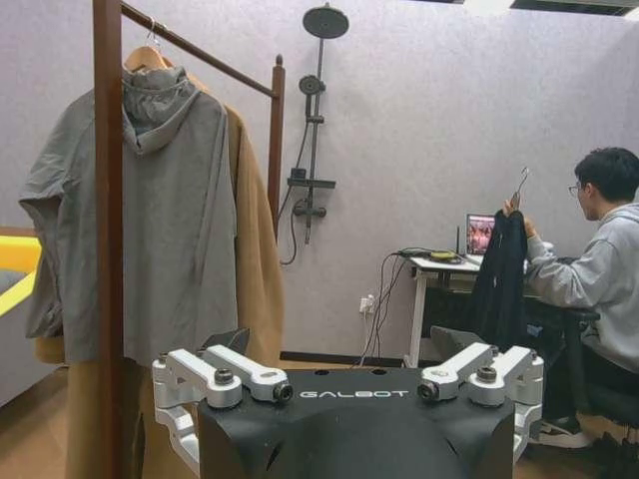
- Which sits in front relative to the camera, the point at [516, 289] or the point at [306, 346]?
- the point at [516, 289]
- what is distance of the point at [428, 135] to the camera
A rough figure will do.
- 2.3 meters
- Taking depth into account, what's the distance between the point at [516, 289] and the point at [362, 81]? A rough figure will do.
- 1.5 meters
